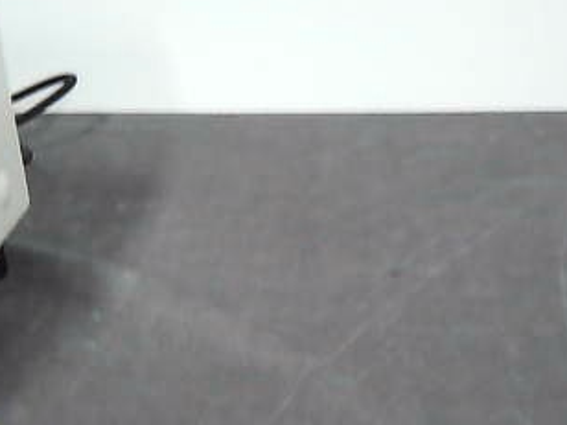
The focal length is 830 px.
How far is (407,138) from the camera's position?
1.993 feet

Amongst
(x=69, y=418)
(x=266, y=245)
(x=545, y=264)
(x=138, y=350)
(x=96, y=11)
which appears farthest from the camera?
(x=96, y=11)

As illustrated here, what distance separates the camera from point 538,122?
23.98 inches

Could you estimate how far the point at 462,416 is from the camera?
0.37m

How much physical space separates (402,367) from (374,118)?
0.28m

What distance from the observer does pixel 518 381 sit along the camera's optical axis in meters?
0.38

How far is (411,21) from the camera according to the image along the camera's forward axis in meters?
0.69

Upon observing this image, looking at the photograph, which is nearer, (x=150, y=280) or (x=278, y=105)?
(x=150, y=280)

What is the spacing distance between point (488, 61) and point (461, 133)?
0.396ft

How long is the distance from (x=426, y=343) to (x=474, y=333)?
0.03 meters

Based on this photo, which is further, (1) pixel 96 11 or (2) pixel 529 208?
(1) pixel 96 11

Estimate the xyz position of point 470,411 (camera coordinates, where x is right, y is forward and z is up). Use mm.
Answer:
(84, 369, -90)

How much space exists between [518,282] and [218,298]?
0.16 metres

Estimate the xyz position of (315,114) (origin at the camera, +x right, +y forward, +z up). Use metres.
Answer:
(0.025, 0.651, 0.075)

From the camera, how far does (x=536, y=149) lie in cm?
58.0

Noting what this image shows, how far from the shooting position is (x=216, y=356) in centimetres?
41.3

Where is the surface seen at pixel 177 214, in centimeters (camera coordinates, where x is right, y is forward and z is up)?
(-7.0, 54.6, -0.1)

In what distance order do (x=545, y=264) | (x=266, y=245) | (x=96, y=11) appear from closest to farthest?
1. (x=545, y=264)
2. (x=266, y=245)
3. (x=96, y=11)

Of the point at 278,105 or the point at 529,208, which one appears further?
the point at 278,105

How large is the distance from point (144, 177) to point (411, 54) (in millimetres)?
254

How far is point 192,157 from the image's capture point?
619mm

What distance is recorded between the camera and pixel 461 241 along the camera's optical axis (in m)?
0.49

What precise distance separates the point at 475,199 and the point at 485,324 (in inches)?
5.15
